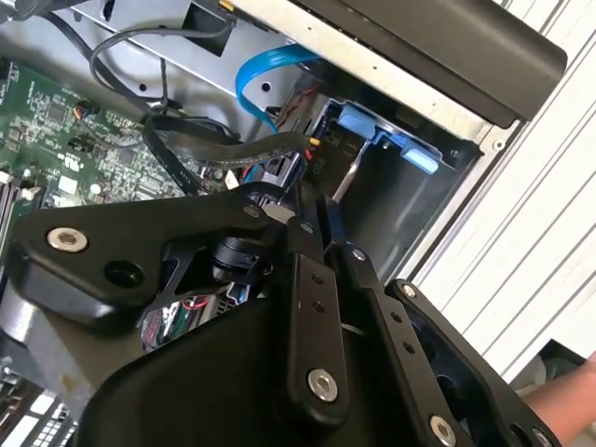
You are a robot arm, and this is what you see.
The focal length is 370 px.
Distance to the point at (520, 27) exceeds distance to the point at (355, 404) by how much? Answer: Around 72 millimeters
Distance to the point at (465, 377) exceeds distance to the point at (126, 307) by how much? Answer: Around 25 millimeters
Distance to the point at (134, 164) exceeds distance to the point at (327, 263) by how much? Answer: Around 179 millimeters
Estimate the distance that separates the point at (355, 404) and the point at (520, 27). Answer: Around 154 millimeters
What's the range from the camera to the point at (392, 94)? Answer: Around 145 millimeters
Say how far the point at (126, 307) is from the point at (134, 164). Answer: Around 265 millimeters
Let me check the distance from the point at (327, 263) to the point at (465, 377). Answer: Around 52 millimeters
